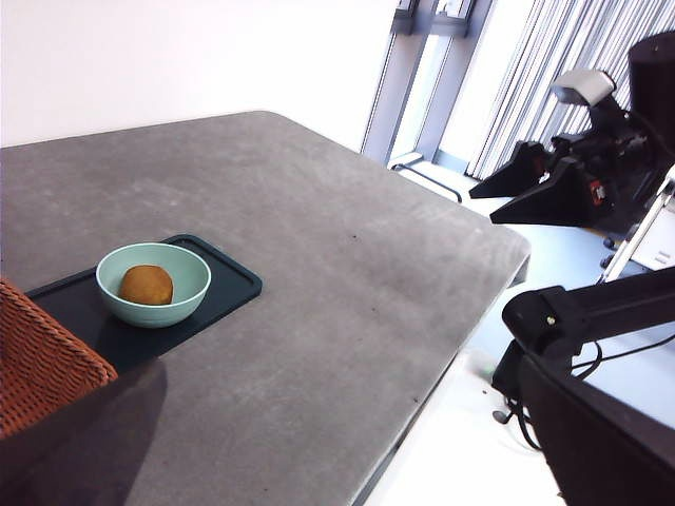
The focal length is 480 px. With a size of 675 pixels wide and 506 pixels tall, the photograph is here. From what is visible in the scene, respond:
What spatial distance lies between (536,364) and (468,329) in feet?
2.055

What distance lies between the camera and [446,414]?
0.559m

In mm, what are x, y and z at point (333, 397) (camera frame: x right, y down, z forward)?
(-13, 162, 538)

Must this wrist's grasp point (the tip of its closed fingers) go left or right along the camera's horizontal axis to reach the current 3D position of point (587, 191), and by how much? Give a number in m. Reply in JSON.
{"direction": "right", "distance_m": 0.221}

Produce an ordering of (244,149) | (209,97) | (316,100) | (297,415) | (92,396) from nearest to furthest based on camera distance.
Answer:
(92,396) → (297,415) → (244,149) → (209,97) → (316,100)

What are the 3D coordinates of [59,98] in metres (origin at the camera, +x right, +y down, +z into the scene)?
(-0.502, -0.273, 0.845)

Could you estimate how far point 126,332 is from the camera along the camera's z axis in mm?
540

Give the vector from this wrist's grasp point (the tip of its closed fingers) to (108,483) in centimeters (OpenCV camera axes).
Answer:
(-4.9, 1.7, -2.5)

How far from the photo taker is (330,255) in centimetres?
78.7

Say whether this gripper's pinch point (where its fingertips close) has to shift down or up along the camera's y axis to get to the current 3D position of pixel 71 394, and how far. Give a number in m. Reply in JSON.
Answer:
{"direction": "down", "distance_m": 0.097}

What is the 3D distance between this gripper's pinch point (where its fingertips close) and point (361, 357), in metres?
0.493

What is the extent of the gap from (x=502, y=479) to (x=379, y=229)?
50.6cm

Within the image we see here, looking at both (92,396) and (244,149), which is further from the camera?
(244,149)

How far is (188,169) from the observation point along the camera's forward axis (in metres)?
0.906

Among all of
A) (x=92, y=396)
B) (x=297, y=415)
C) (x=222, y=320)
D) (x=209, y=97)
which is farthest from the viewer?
(x=209, y=97)

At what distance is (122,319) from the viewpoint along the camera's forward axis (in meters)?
0.528

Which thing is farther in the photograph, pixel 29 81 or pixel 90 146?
pixel 90 146

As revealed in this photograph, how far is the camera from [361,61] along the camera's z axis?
1641 mm

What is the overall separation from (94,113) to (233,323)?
1.904 feet

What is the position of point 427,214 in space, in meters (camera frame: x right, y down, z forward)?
(0.176, -0.084, 1.023)

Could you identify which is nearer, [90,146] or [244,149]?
[90,146]

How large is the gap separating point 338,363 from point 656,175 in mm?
384

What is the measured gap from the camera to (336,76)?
1562 millimetres

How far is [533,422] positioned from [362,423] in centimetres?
43.1

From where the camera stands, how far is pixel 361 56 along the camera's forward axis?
162.4cm

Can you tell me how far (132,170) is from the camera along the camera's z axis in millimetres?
847

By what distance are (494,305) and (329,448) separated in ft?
1.382
